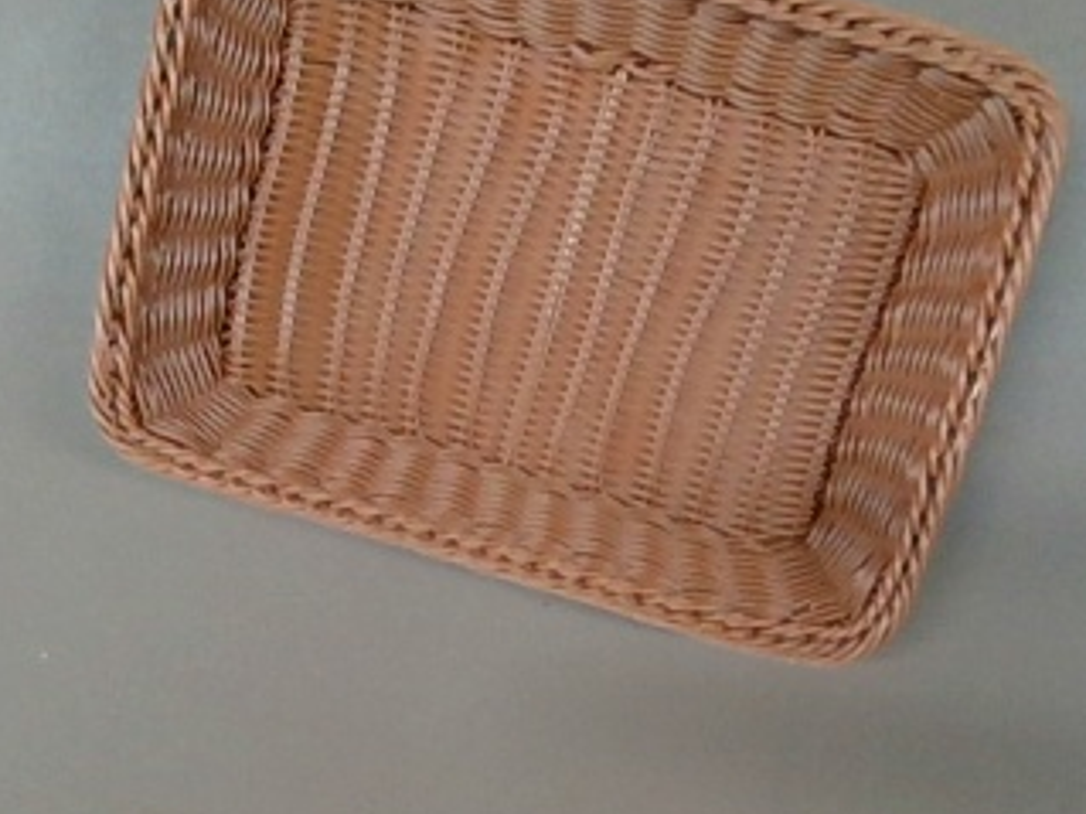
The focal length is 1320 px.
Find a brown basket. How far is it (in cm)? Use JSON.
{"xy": [188, 182], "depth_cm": 53.1}
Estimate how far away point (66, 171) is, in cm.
57.0
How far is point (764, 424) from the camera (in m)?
0.576
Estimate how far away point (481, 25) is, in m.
0.544
